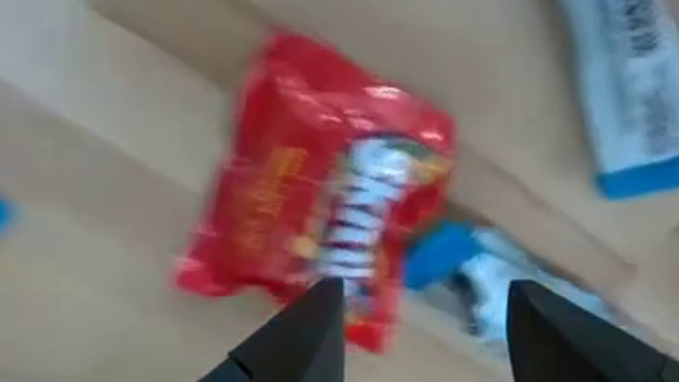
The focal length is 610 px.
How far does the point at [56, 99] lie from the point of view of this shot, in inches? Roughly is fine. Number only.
7

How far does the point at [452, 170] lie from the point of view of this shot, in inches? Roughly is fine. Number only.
7

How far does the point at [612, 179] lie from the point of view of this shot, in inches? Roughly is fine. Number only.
7

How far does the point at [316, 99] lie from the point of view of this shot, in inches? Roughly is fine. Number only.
6

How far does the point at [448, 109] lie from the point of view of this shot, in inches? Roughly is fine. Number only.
7

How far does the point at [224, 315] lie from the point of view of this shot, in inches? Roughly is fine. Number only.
8

